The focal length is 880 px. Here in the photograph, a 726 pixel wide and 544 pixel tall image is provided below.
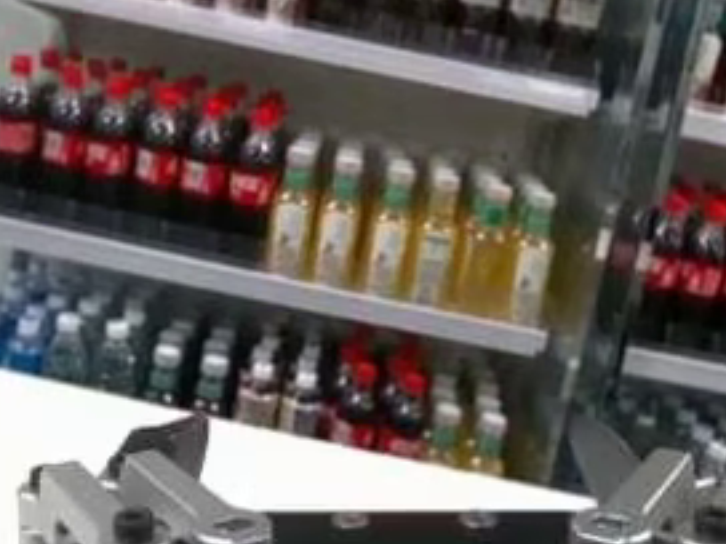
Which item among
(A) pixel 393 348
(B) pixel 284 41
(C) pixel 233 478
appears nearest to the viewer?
(C) pixel 233 478

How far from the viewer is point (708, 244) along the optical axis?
1325mm

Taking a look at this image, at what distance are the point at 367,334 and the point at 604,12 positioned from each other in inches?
24.93

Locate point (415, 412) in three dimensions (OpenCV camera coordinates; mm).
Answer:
(76, 206, 1329)

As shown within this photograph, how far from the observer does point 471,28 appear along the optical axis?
1291mm

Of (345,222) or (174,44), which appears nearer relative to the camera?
(345,222)

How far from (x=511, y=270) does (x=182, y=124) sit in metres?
0.533

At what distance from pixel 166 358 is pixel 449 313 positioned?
42.8 cm

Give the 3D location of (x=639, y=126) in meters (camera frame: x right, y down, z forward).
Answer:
(0.367, -0.194, 1.171)

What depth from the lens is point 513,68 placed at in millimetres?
1296

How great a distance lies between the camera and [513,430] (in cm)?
138.5

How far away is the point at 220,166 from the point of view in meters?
1.287

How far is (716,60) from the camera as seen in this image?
129.6cm

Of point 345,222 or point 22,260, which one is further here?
point 22,260

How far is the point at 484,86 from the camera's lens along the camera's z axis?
1264mm

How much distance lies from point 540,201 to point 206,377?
56.4 cm

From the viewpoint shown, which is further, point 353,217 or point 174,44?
point 174,44

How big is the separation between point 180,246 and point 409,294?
35.0cm

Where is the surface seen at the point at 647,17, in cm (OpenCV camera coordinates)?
(37.6, -33.8, 115.6)

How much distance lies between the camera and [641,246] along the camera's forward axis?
1206 mm

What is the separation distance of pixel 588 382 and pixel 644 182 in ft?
0.933

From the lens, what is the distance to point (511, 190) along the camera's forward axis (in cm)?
131.2

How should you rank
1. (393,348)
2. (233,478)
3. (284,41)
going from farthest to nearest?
(393,348)
(284,41)
(233,478)
